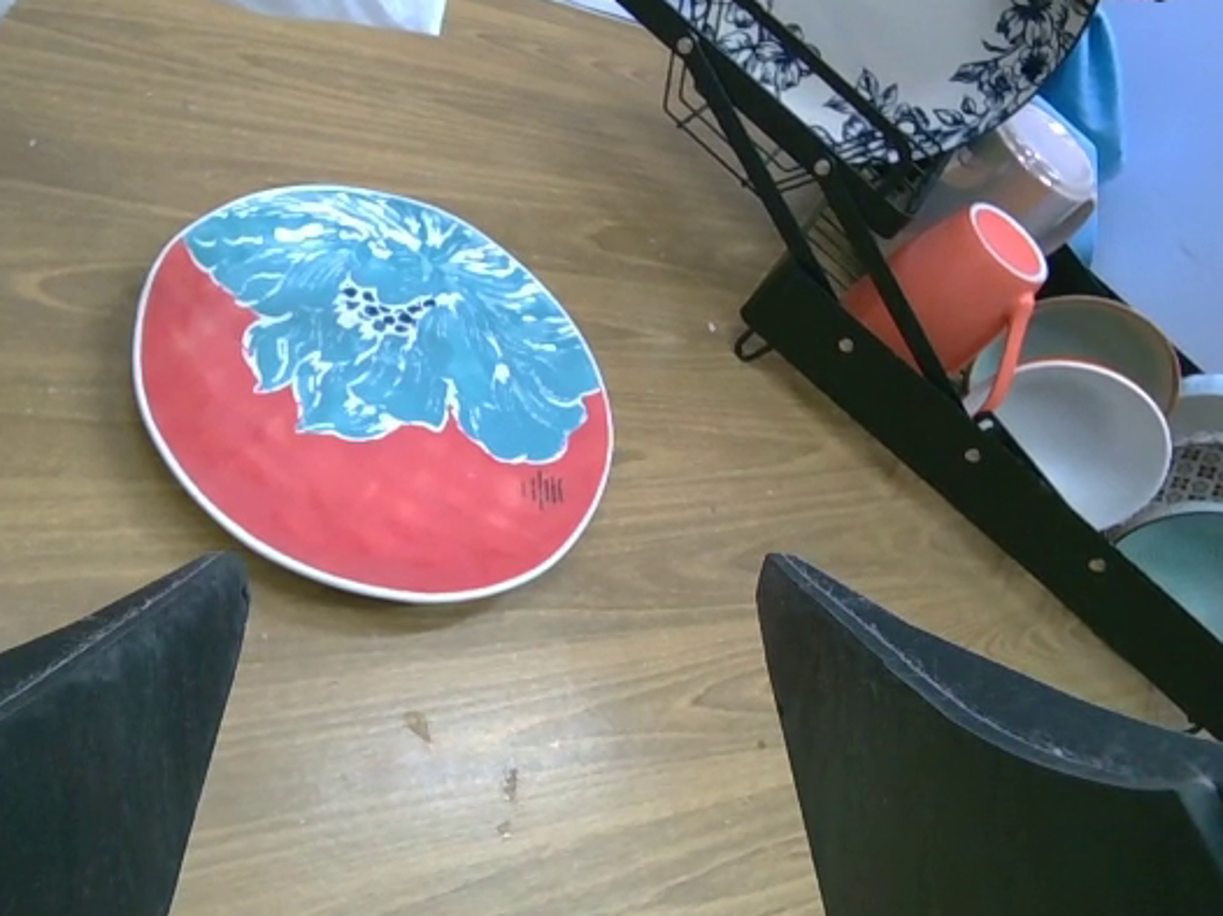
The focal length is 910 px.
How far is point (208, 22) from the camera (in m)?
0.496
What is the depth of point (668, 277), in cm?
56.5
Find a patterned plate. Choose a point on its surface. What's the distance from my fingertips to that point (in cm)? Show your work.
Where the fingertips would meet: at (499, 574), depth ≈ 14.9 cm
Patterned plate: at (363, 389), depth ≈ 40.6 cm
Ahead = object depth − fingertip depth = 40.6 − 14.9 = 25.7 cm
Right of the fingertips ≈ -7.1 cm
Down from the fingertips ≈ -5.0 cm
Total distance = √(ahead² + right² + down²) = √(25.7² + (-7.1)² + (-5.0)²) = 27.1 cm
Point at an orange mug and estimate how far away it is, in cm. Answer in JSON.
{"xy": [968, 275], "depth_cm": 49.7}
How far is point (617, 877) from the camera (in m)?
0.359
